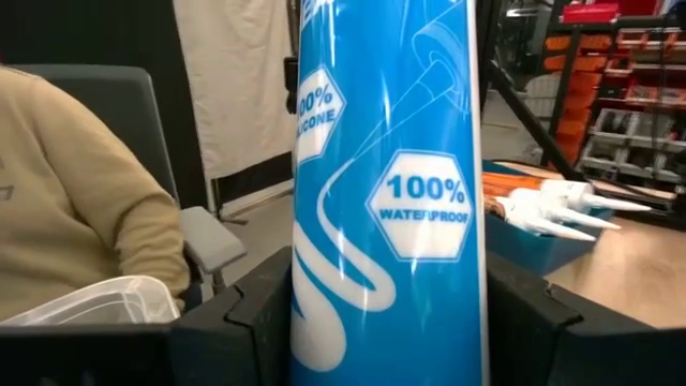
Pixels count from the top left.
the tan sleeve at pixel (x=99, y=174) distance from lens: 18 inches
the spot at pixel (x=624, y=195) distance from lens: 24 inches
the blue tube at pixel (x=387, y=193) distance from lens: 3 inches
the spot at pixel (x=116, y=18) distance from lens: 60 inches
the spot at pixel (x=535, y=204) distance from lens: 17 inches
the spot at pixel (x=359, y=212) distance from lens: 3 inches
